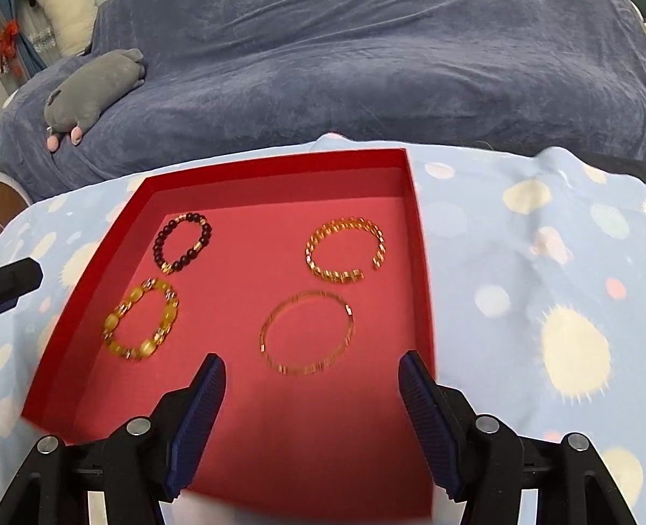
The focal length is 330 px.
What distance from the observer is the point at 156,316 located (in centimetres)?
23.2

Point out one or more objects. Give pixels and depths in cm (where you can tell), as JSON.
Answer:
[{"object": "red tray", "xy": [267, 167], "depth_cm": 26.9}, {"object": "dark bead bracelet", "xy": [202, 232]}, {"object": "yellow bead bracelet", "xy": [116, 321]}, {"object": "thin gold bangle", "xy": [345, 313]}, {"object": "gold chain cuff", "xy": [316, 259]}]

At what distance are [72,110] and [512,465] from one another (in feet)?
4.06

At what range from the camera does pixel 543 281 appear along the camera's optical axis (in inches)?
7.59

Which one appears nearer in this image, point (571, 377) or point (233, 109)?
point (571, 377)

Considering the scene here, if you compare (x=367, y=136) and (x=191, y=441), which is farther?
(x=367, y=136)

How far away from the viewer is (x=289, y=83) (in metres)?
0.70

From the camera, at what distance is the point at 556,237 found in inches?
8.36

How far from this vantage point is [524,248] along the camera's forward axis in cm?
21.8

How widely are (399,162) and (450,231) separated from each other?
6.7 centimetres

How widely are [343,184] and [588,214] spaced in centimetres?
23.0

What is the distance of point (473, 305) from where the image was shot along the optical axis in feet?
0.66

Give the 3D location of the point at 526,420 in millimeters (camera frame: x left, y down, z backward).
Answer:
(-113, 85, -144)

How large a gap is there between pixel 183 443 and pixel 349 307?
0.503 ft

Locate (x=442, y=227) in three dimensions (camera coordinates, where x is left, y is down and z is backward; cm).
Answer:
(-9.3, -2.8, -25.1)

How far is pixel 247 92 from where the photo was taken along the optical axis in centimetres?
71.7

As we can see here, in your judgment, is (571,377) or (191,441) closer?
(191,441)

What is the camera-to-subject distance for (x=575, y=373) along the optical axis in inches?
6.03
